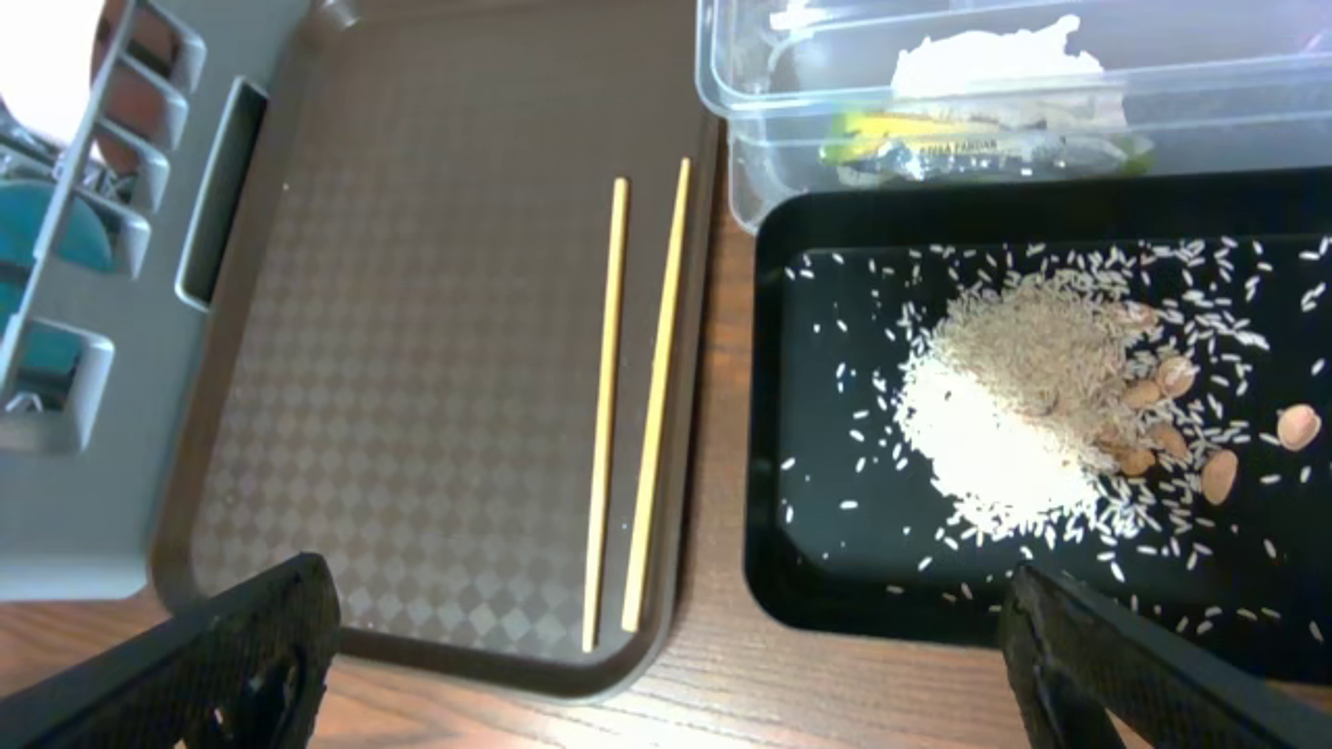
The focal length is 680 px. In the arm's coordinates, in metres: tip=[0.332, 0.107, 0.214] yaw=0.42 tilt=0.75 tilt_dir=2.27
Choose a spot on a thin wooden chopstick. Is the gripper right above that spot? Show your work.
Thin wooden chopstick: at (635, 581)
Where the gripper would land: (783, 589)
Offset right in the picture ≈ -0.067 m
Offset up in the picture ≈ 0.002 m
Picture right, in the arm's axes = (cos(yaw), sin(yaw)) = (cos(0.42), sin(0.42)) = (0.913, 0.408)
Picture up, in the arm's axes = (-sin(yaw), cos(yaw)) = (-0.408, 0.913)
Move = offset right · picture right + offset up · picture up = -0.067 · (0.913, 0.408) + 0.002 · (-0.408, 0.913) = (-0.062, -0.026) m
Target = tip + move = (0.332, 0.107) + (-0.062, -0.026) = (0.270, 0.081) m
Distance to move = √((-0.062)² + (-0.026)²) = 0.067 m
Lined up (within 0.02 m)? 0.067 ≥ 0.02, so no
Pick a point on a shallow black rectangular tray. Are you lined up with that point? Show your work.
Shallow black rectangular tray: at (829, 554)
Where the gripper would land: (783, 589)
Offset right in the picture ≈ 0.020 m
Offset up in the picture ≈ 0.015 m
Picture right, in the arm's axes = (cos(yaw), sin(yaw)) = (cos(0.42), sin(0.42)) = (0.913, 0.408)
Picture up, in the arm's axes = (-sin(yaw), cos(yaw)) = (-0.408, 0.913)
Move = offset right · picture right + offset up · picture up = 0.020 · (0.913, 0.408) + 0.015 · (-0.408, 0.913) = (0.012, 0.022) m
Target = tip + move = (0.332, 0.107) + (0.012, 0.022) = (0.344, 0.129) m
Distance to move = √(0.012² + 0.022²) = 0.025 m
Lined up (within 0.02 m)? 0.025 ≥ 0.02, so no
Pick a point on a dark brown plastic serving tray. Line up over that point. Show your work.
Dark brown plastic serving tray: at (386, 440)
Where the gripper would land: (783, 589)
Offset right in the picture ≈ -0.210 m
Offset up in the picture ≈ 0.074 m
Picture right, in the arm's axes = (cos(yaw), sin(yaw)) = (cos(0.42), sin(0.42)) = (0.913, 0.408)
Picture up, in the arm's axes = (-sin(yaw), cos(yaw)) = (-0.408, 0.913)
Move = offset right · picture right + offset up · picture up = -0.210 · (0.913, 0.408) + 0.074 · (-0.408, 0.913) = (-0.222, -0.018) m
Target = tip + move = (0.332, 0.107) + (-0.222, -0.018) = (0.110, 0.089) m
Distance to move = √((-0.222)² + (-0.018)²) = 0.223 m
Lined up before the move (within 0.02 m)? 0.223 ≥ 0.02, so no
